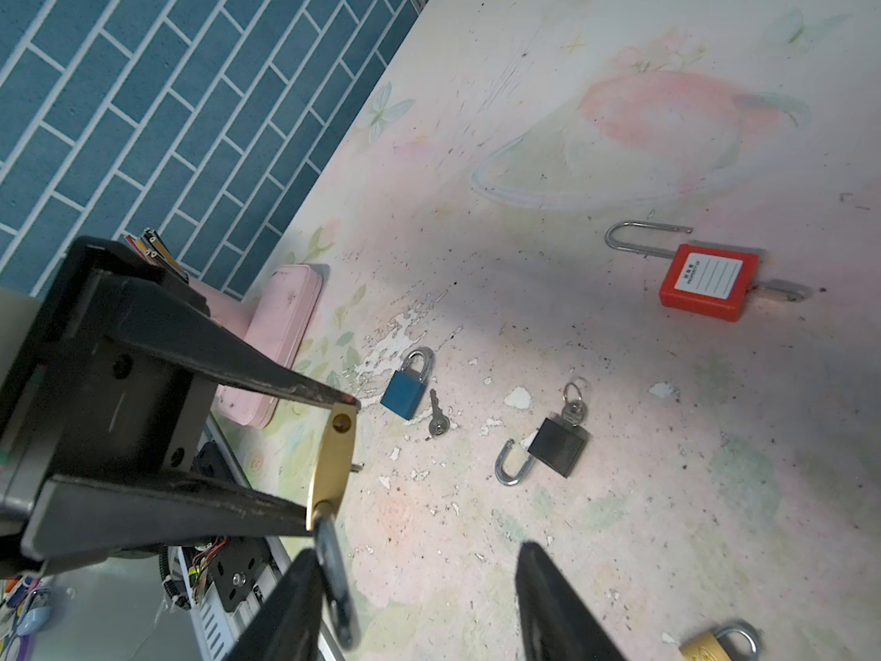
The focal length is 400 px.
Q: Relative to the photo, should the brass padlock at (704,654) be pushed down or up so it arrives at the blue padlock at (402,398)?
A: up
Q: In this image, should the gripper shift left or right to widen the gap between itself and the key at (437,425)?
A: left
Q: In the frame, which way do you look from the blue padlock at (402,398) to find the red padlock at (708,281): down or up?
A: up
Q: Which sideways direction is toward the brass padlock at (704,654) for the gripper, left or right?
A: right
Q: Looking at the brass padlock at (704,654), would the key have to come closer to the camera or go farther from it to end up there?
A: closer
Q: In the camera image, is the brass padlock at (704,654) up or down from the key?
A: down
